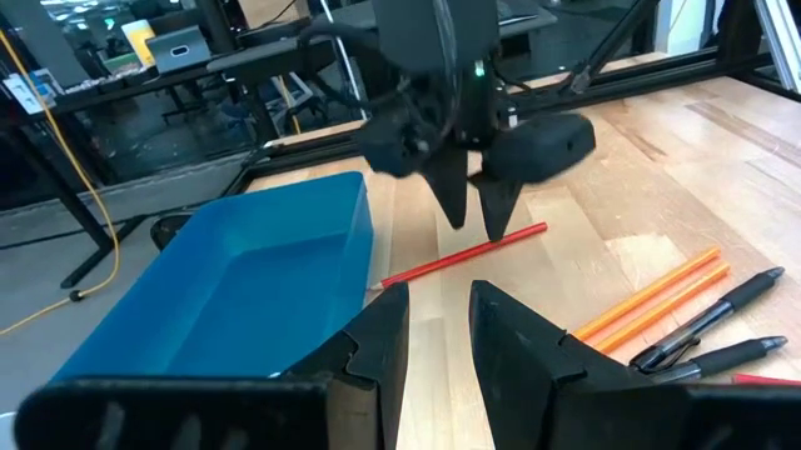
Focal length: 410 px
Query: Give the lateral move that would center the gripper on the blue bin at (239, 281). A rough figure will do. Tell me briefly.
Result: Close to 7 inches to the left.
Query: Work out how far the blue bin at (239, 281) is from the camera's viewpoint. A rough figure will do. Tell me briefly.
Result: Approximately 16 inches.
